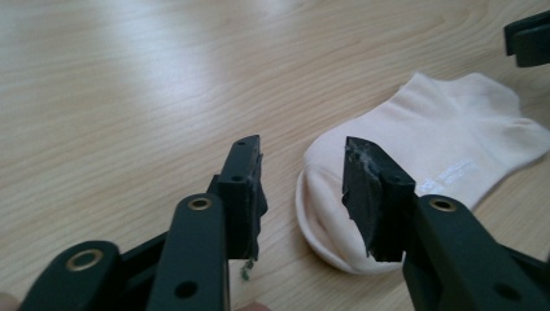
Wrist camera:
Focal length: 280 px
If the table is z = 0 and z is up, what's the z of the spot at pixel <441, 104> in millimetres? It's 15 mm up.
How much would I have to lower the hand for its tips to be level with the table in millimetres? The tips are 40 mm up.
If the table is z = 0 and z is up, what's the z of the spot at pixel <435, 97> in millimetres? Its height is 17 mm.
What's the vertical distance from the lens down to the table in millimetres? It's 131 mm up.
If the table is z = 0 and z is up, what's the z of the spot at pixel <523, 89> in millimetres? It's 0 mm up.
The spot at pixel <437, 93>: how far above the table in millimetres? Its height is 18 mm.
